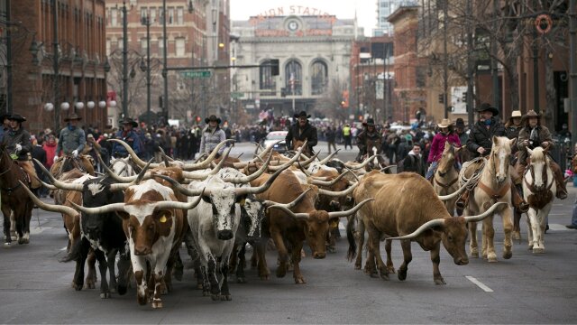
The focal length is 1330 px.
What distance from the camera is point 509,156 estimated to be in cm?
1962

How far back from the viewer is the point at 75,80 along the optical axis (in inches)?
2923

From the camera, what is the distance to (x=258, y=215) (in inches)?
661

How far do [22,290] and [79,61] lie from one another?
189 feet

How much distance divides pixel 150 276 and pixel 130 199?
2.95 feet

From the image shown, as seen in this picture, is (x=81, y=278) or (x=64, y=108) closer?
(x=81, y=278)

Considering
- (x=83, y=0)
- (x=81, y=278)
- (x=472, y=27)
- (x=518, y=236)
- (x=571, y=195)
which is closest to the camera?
(x=81, y=278)

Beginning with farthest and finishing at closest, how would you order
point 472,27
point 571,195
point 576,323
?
point 472,27, point 571,195, point 576,323

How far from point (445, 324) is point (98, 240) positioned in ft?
14.8

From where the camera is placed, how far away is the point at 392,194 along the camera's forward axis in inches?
674

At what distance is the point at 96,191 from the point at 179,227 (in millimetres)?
1265

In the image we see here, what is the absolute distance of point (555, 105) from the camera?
189 ft

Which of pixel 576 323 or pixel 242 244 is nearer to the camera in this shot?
pixel 576 323

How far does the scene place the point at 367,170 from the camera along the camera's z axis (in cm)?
2483

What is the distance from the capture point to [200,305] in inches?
587

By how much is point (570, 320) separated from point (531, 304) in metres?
1.19

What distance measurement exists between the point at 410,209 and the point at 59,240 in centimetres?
902

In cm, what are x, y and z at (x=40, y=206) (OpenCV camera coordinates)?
(-295, 52, 1579)

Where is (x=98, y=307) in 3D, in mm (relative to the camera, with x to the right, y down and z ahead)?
(-2118, 1615, 14828)

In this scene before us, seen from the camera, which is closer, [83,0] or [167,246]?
[167,246]

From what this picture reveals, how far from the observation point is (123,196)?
16.1m

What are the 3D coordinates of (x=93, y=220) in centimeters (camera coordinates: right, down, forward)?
(-226, 67, 1540)

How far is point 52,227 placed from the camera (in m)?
26.6
